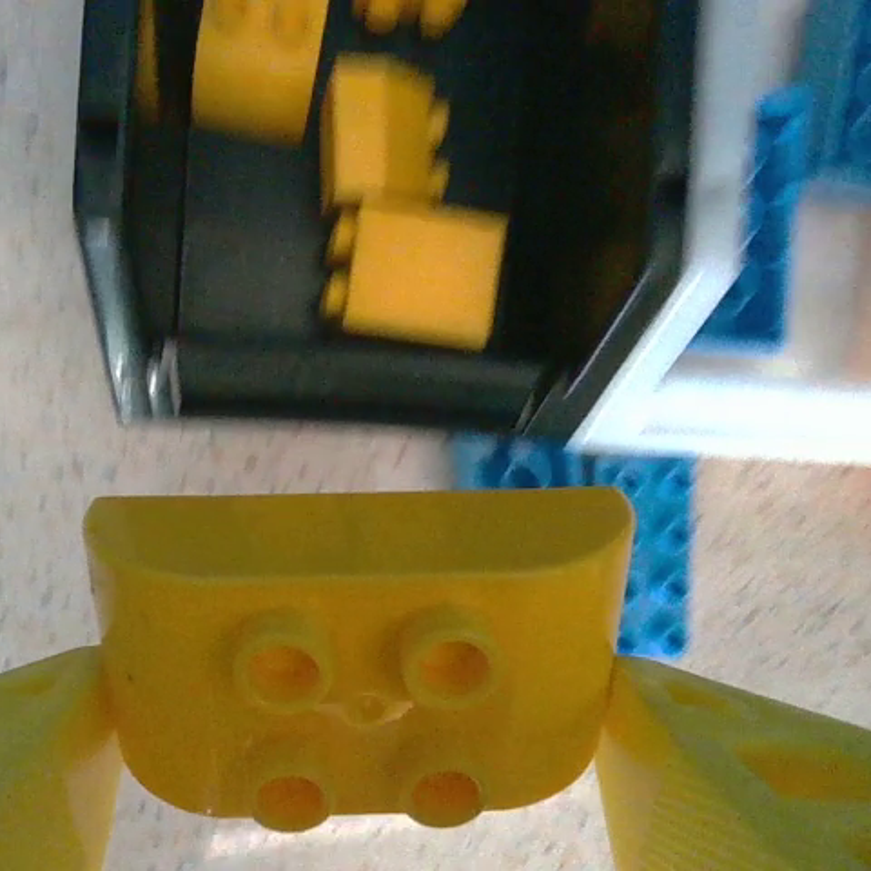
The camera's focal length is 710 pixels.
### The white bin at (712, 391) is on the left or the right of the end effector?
Right

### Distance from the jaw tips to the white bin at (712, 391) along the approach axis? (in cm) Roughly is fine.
10 cm

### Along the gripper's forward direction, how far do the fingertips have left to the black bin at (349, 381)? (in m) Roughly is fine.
0.09 m

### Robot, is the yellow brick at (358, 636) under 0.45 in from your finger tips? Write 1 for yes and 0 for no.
0

